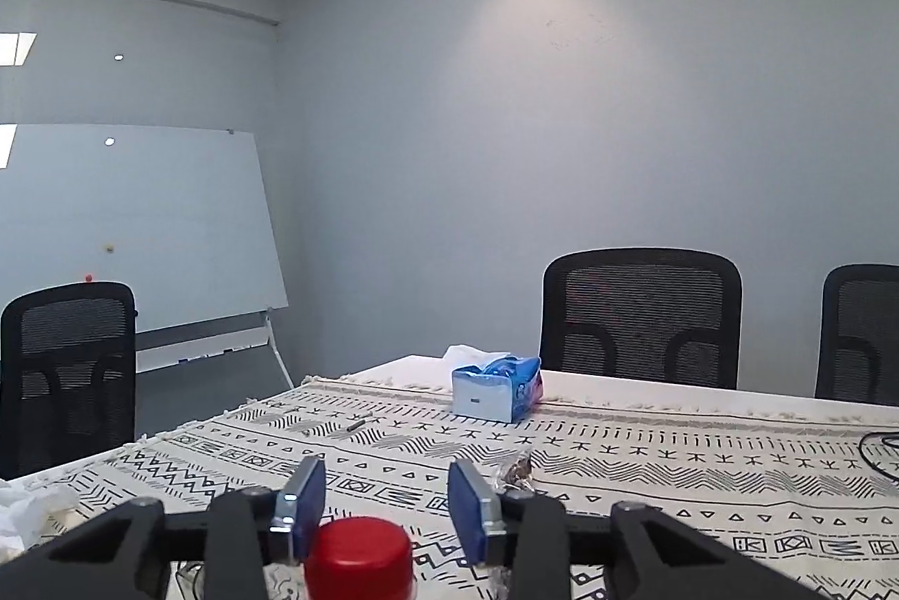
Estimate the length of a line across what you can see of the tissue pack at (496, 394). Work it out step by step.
Real size ≈ 9.4 cm
Edges: (496, 420), (497, 358)
Apparent size = √((497 - 496)² + (420 - 358)²) = 62 px
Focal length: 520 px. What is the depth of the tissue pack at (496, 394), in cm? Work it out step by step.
Distance = focal length · real size / apparent size = 520 · 9.4 / 62 = 78.8 cm
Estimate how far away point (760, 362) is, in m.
1.321
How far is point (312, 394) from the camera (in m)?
0.928
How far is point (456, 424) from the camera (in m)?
0.735
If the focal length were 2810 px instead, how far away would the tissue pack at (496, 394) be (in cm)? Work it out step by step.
Distance = focal length · real size / apparent size = 2810 · 9.4 / 62 = 426.0 cm
